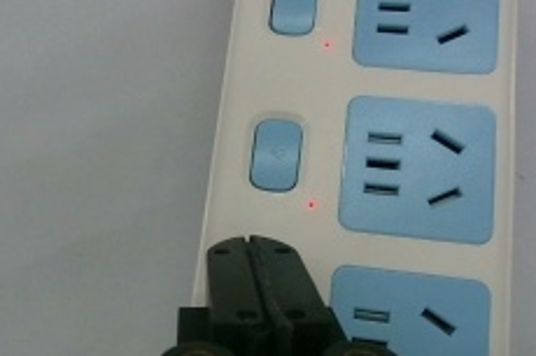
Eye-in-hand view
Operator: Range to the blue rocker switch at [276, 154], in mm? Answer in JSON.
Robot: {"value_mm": 123}
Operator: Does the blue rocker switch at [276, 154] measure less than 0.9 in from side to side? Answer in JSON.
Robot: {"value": true}
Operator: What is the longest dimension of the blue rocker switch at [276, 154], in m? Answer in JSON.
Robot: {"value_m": 0.018}
